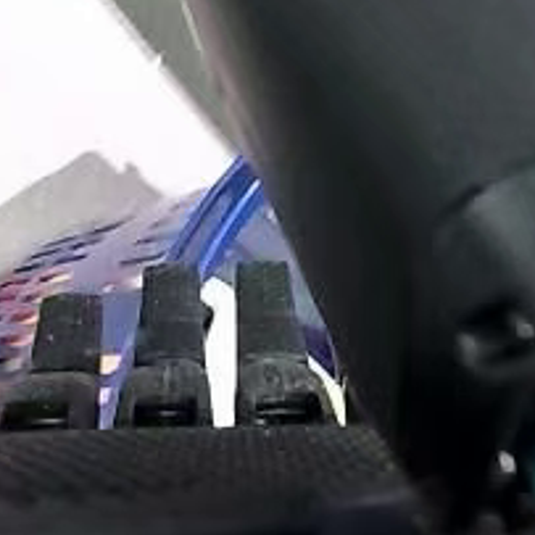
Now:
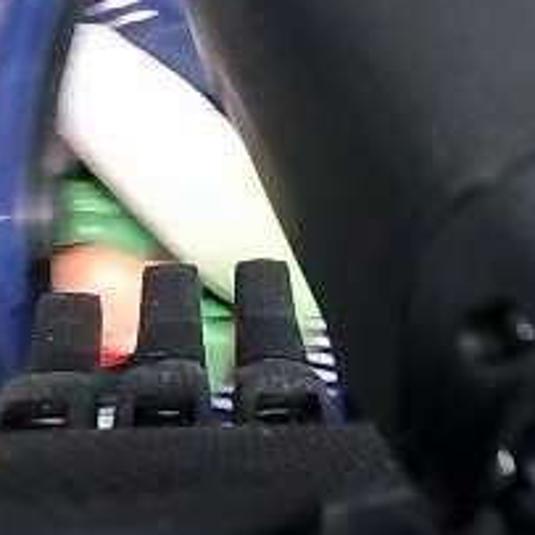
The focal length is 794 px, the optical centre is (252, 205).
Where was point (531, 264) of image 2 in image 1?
on the gripper
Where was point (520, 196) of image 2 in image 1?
on the gripper
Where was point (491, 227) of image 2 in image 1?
on the gripper
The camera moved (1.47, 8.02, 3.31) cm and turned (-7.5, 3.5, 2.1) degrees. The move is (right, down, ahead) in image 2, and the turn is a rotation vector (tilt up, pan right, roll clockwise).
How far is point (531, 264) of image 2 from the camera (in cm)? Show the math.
Match in image 1: it moves with the camera, so can't triangulate
Depth: about 5.3 cm
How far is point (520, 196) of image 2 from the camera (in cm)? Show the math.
Match in image 1: it moves with the camera, so can't triangulate
Depth: about 5.4 cm
